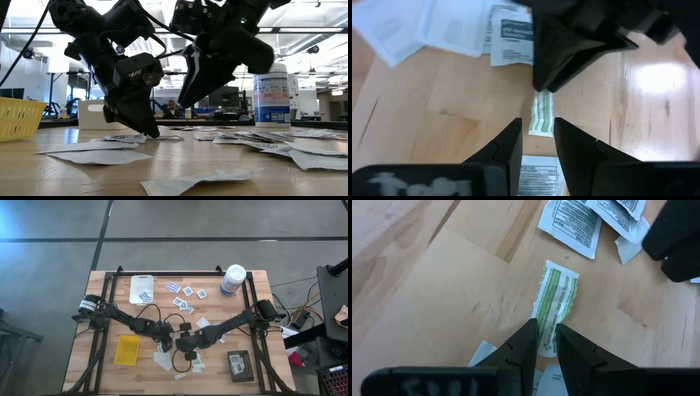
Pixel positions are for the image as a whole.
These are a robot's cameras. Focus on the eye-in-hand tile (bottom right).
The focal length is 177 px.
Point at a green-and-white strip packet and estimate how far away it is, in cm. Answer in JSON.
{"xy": [558, 295], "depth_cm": 11.2}
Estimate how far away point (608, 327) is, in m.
0.126
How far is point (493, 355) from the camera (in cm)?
6.6
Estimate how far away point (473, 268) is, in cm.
10.7
